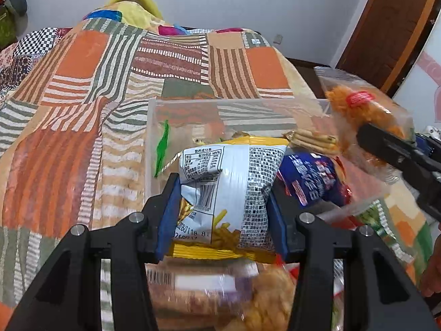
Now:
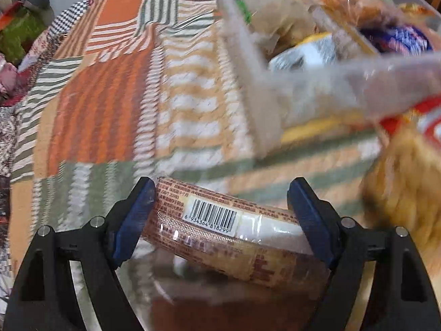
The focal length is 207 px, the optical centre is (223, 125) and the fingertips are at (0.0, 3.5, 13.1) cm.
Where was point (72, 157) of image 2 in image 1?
[26, 223]
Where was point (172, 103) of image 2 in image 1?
[103, 210]
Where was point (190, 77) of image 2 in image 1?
[118, 188]
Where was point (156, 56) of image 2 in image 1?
[96, 148]
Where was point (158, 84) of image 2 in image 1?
[94, 180]
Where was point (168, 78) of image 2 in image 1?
[102, 184]
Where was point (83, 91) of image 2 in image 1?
[35, 158]
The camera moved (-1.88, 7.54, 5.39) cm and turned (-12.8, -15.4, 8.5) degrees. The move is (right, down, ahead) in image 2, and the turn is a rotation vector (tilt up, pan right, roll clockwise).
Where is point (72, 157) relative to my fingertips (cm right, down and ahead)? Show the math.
Match in image 1: (26, 223)
Lens distortion: too large to triangulate
Estimated depth ~ 16.4 cm
Right of the camera ~ -15.0 cm
Down from the camera ~ 3.1 cm
From the fingertips = (right, down, depth) - fingertips = (-15.0, 3.1, 16.4) - (0.0, 3.5, 13.1) = (-15.0, -0.4, 3.3) cm
Between the fingers? no
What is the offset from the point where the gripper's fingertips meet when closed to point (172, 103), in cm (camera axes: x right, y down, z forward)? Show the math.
Match in image 1: (103, 210)
Lens distortion: too large to triangulate
Estimated depth ~ 16.3 cm
Right of the camera = (x - centre x) * depth / focal length = (172 - 223) * 16.3 / 207 = -4.0 cm
Down from the camera = (y - centre y) * depth / focal length = (103 - 125) * 16.3 / 207 = -1.7 cm
From the fingertips = (right, down, depth) - fingertips = (-4.0, -1.7, 16.3) - (0.0, 3.5, 13.1) = (-4.0, -5.2, 3.2) cm
Between the fingers? no
